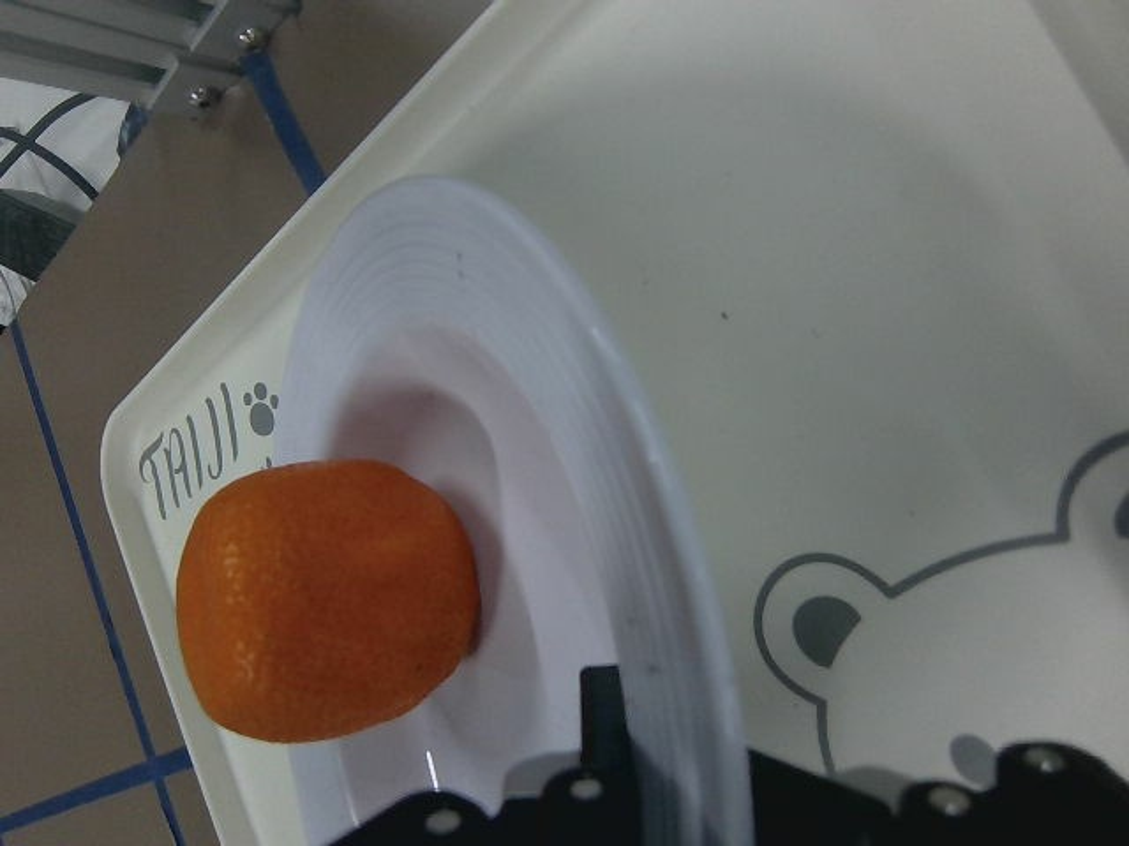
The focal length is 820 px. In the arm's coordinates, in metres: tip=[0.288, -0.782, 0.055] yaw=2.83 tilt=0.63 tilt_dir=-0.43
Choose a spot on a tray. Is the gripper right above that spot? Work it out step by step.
Tray: at (847, 316)
Where the gripper would land: (732, 651)
Gap right in the image ≈ 0.030 m
Gap up in the image ≈ 0.078 m
Image right, in the arm's axes = (cos(yaw), sin(yaw)) = (cos(2.83), sin(2.83)) = (-0.952, 0.307)
Image up, in the arm's axes = (-sin(yaw), cos(yaw)) = (-0.307, -0.952)
Move = gap right × image right + gap up × image up = 0.030 × (-0.952, 0.307) + 0.078 × (-0.307, -0.952) = (-0.053, -0.065) m
Goal = tip + move = (0.288, -0.782) + (-0.053, -0.065) = (0.235, -0.847) m
Length of the move = √((-0.053)² + (-0.065)²) = 0.084 m
Lined up (within 0.02 m)? 0.084 ≥ 0.02, so no
